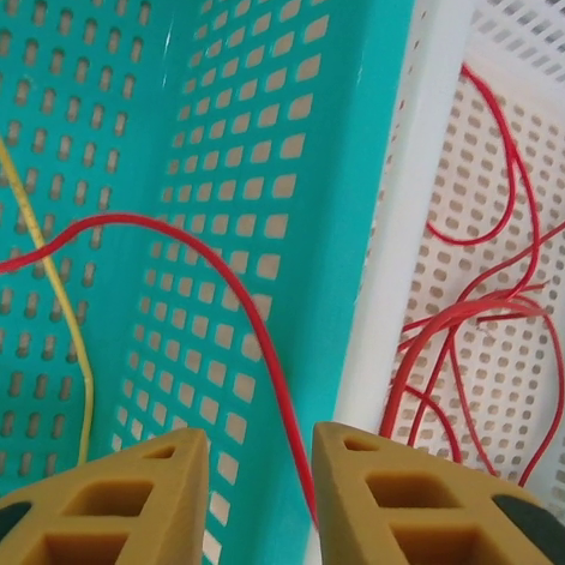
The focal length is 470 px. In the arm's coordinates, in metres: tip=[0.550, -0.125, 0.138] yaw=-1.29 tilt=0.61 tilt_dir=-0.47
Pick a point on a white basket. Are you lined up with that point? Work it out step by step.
White basket: at (557, 52)
Going straight down, the gripper lands at: (179, 382)
Gap right in the image ~ 0.207 m
Gap up in the image ~ 0.146 m
Image right, in the arm's axes = (cos(yaw), sin(yaw)) = (cos(-1.29), sin(-1.29)) = (0.277, -0.961)
Image up, in the arm's axes = (-sin(yaw), cos(yaw)) = (0.961, 0.277)
Move = gap right * image right + gap up * image up = 0.207 * (0.277, -0.961) + 0.146 * (0.961, 0.277) = (0.198, -0.158) m
New position = tip + move = (0.550, -0.125) + (0.198, -0.158) = (0.748, -0.283) m
Distance to move = sqrt(0.198**2 + (-0.158)**2) = 0.253 m
Lined up (within 0.02 m)? 0.253 >= 0.02, so no
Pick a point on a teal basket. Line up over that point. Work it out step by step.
Teal basket: at (226, 114)
Going straight down, the gripper lands at: (179, 382)
Gap right in the image ~ 0.017 m
Gap up in the image ~ 0.085 m
Image right, in the arm's axes = (cos(yaw), sin(yaw)) = (cos(-1.29), sin(-1.29)) = (0.277, -0.961)
Image up, in the arm's axes = (-sin(yaw), cos(yaw)) = (0.961, 0.277)
Move = gap right * image right + gap up * image up = 0.017 * (0.277, -0.961) + 0.085 * (0.961, 0.277) = (0.086, 0.007) m
New position = tip + move = (0.550, -0.125) + (0.086, 0.007) = (0.636, -0.118) m
Distance to move = sqrt(0.086**2 + 0.007**2) = 0.086 m
Lined up before the move (within 0.02 m)? 0.086 >= 0.02, so no
